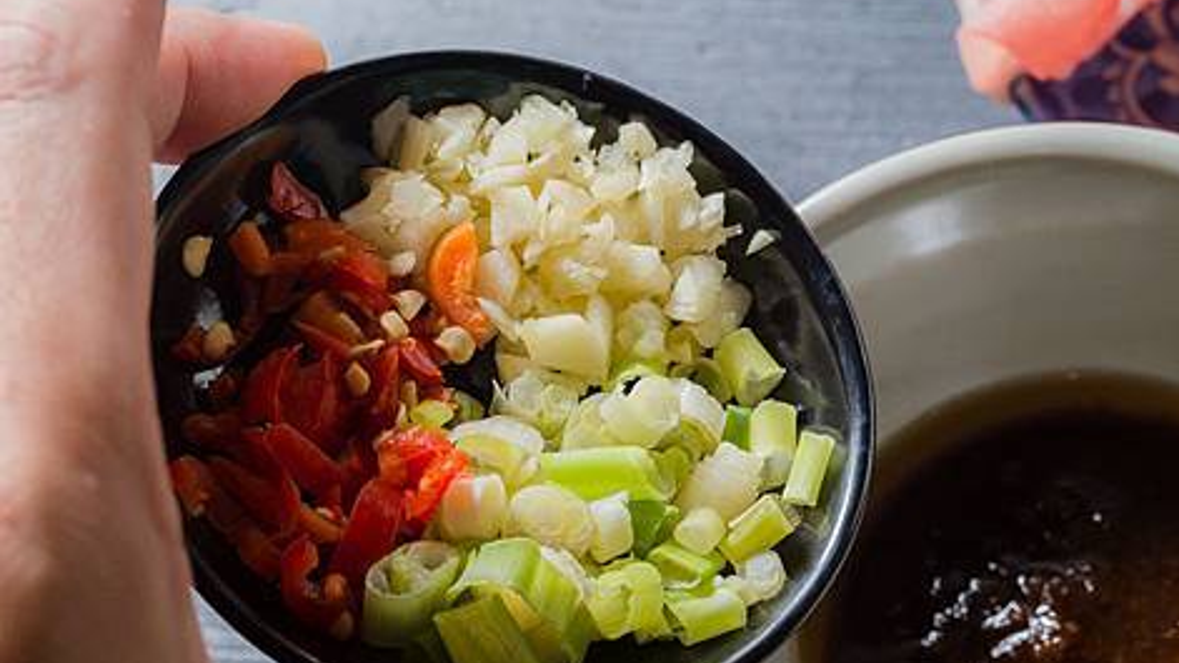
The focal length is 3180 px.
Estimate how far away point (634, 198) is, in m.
0.400
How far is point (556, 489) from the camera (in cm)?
37.9
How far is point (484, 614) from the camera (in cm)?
36.7
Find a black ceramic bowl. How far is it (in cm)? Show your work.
Position in the image: (334, 173)
Endpoints: (188, 163), (834, 569)
Span in the image = sqrt((834 - 188)^2 + (569 - 163)^2) = 763 px
Actual span: about 9.3 cm
Distance = focal length * actual span / span in the image = 3180 * 9.3 / 763 = 38.8 cm
